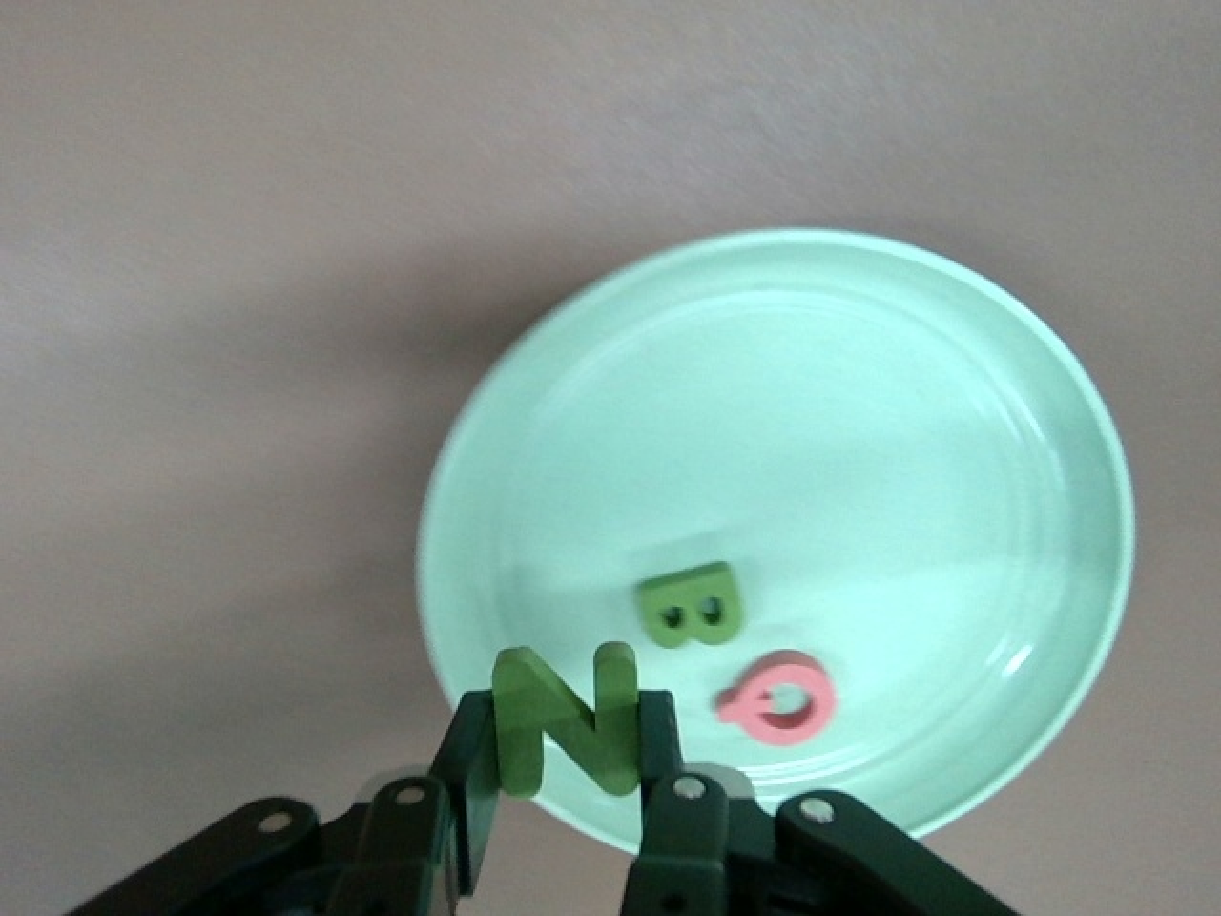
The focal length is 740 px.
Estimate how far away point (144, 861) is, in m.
0.270
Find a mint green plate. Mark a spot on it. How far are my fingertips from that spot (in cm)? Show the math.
Where the fingertips would meet: at (566, 729), depth ≈ 16.4 cm
Mint green plate: at (832, 415), depth ≈ 21.3 cm
Ahead = object depth − fingertip depth = 21.3 − 16.4 = 4.9 cm
Right of the fingertips ≈ 7.4 cm
Down from the fingertips ≈ -7.3 cm
Straight-line distance = √(ahead² + right² + down²) = √(4.9² + 7.4² + (-7.3)²) = 11.5 cm
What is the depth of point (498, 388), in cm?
19.2
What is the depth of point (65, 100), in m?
0.194
